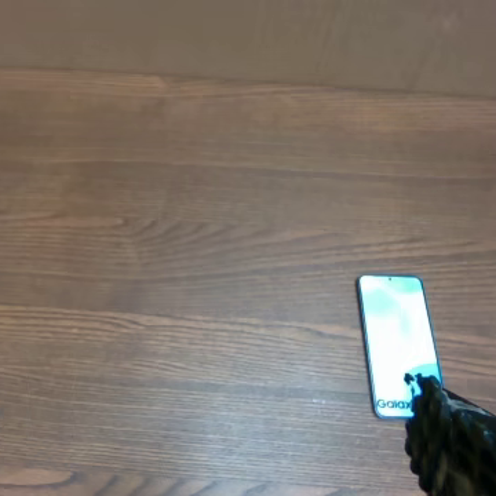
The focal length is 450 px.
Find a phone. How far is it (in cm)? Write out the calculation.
Pixel: (397, 323)
Opposite edges: (367, 349), (434, 340)
Span in pixels = √((434 − 367)² + (349 − 340)²) = 68 px
Physical span ≈ 7.6 cm
Depth = focal length × physical span ÷ span in pixels = 450 × 7.6 ÷ 68 = 50.3 cm
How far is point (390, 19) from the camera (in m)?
0.58
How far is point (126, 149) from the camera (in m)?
0.61
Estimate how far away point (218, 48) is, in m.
0.63
